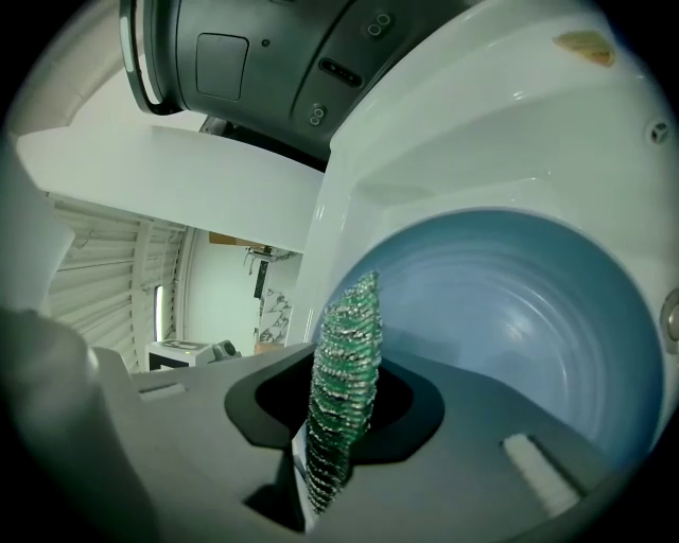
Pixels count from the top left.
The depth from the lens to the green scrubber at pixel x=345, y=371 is 7 centimetres.
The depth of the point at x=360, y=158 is 18 centimetres.
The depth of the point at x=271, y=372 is 6 centimetres.
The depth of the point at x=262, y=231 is 39 centimetres.
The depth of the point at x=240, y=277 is 258 centimetres.
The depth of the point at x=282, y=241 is 41 centimetres.
